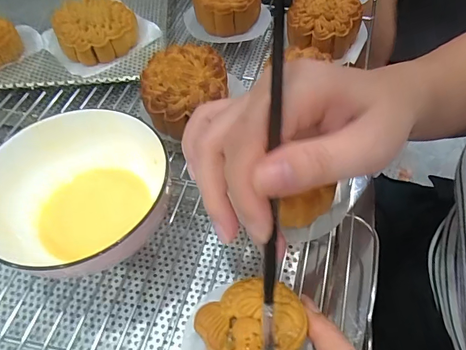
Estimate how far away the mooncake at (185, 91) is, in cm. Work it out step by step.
Edge pixels: (180, 44), (180, 141)
Physical size ≈ 8.6 cm
Apparent size = 141 - 44 = 97 px
Focal length ≈ 380 px
Depth = focal length × physical size / apparent size = 380 × 8.6 / 97 = 33.7 cm
